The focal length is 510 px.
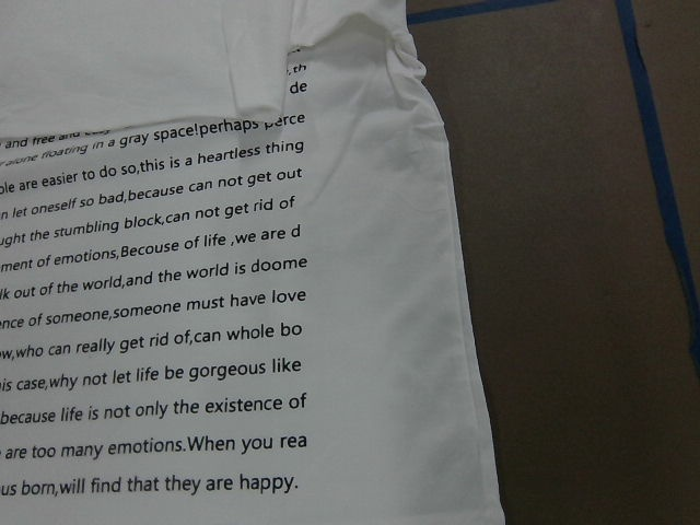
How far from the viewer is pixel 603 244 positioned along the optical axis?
30.3cm

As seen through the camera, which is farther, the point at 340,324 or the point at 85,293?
the point at 85,293

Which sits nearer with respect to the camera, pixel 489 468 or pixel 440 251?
pixel 489 468

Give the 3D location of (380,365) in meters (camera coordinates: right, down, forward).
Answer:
(0.017, 0.064, 0.307)

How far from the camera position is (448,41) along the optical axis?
1.208 ft

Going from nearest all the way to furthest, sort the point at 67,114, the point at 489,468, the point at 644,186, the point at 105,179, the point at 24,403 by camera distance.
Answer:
the point at 489,468 < the point at 644,186 < the point at 24,403 < the point at 105,179 < the point at 67,114

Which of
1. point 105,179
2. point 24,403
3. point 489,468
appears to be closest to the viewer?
point 489,468

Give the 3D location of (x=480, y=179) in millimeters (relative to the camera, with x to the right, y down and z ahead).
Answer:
(85, -53, 331)

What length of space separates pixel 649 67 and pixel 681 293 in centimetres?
15.3

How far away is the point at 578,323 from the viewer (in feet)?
0.96

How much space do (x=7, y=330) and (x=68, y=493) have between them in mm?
130

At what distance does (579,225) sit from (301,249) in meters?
0.18

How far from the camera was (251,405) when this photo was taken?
316 mm

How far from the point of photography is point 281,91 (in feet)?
1.21

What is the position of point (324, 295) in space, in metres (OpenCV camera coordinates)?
(-0.018, 0.023, 0.328)

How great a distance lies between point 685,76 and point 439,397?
26.0 cm

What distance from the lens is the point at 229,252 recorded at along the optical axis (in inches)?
13.86

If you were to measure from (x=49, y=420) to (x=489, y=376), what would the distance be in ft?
0.95

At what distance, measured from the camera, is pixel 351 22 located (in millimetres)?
376

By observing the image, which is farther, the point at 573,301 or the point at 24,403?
the point at 24,403

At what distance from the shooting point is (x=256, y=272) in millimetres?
343

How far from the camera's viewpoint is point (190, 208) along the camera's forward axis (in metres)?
0.37
